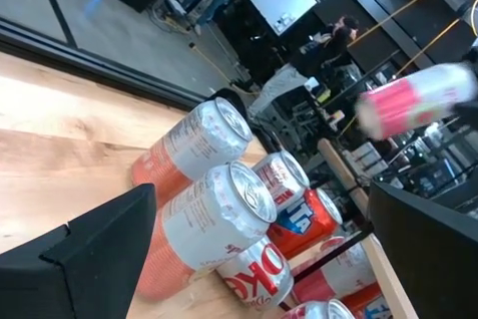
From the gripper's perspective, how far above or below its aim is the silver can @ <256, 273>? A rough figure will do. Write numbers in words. down by eighteen centimetres
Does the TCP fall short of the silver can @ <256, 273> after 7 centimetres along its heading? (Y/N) Y
